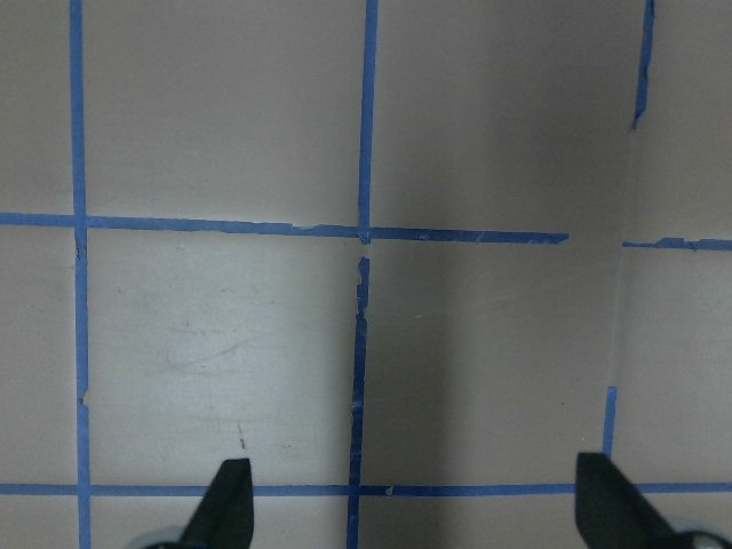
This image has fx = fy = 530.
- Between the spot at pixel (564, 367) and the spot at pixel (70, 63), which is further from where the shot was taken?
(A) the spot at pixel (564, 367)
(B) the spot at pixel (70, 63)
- (A)
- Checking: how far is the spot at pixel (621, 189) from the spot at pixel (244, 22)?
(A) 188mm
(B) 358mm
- (B)
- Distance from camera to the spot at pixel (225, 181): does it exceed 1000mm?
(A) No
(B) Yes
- (A)
